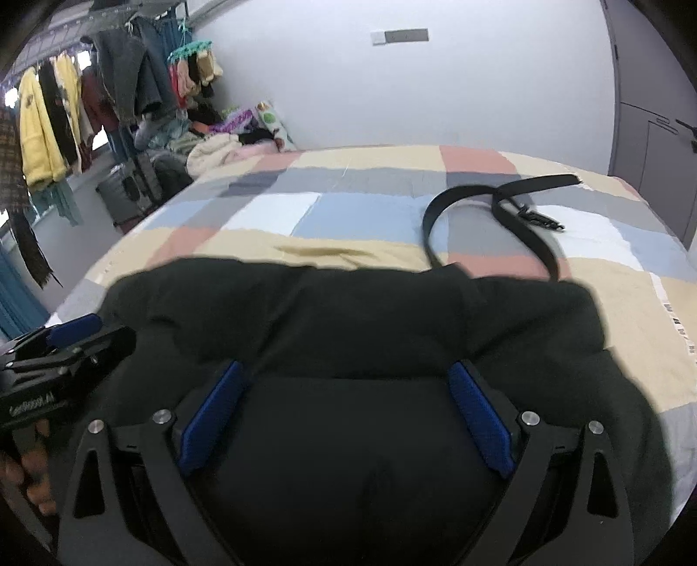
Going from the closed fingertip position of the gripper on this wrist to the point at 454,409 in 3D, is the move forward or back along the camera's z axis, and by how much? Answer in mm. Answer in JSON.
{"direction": "back", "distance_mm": 32}

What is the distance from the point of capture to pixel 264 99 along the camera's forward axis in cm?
156.3

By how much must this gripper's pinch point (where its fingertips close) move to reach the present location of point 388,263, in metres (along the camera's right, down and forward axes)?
(0.053, -0.066, 0.208)

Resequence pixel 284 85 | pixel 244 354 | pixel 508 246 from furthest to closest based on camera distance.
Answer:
pixel 284 85
pixel 508 246
pixel 244 354

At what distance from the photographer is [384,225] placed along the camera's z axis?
0.411 meters

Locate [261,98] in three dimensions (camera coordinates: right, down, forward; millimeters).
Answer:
(-624, -1400, 1555)

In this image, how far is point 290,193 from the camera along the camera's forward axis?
593mm

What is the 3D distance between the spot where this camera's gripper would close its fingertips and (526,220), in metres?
0.393

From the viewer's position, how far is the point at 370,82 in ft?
4.287

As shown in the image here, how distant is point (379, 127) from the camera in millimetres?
1512

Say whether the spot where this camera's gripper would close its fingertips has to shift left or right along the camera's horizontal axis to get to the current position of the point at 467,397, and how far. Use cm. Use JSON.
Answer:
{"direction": "right", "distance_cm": 4.7}

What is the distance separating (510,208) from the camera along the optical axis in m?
0.382

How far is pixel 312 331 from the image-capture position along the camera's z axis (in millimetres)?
128

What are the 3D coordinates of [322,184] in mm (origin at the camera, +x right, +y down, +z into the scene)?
(-55, -239, 593)

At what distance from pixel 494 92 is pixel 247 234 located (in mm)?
1588

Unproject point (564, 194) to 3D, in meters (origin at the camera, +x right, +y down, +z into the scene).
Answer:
(0.472, -0.200, 0.409)

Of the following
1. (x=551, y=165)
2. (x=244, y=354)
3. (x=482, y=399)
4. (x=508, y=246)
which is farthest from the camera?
(x=551, y=165)

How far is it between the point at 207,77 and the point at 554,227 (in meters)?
2.020

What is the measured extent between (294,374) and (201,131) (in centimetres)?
217.0

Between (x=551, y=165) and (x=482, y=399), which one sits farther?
(x=551, y=165)

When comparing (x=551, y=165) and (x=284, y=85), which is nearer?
(x=551, y=165)

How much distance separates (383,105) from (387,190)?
4.273 ft

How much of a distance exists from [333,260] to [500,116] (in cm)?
156.7

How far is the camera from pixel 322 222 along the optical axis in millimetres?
454

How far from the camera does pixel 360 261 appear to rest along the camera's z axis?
35.1 centimetres

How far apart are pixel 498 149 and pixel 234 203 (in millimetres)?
1550

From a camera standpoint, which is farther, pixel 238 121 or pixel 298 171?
pixel 238 121
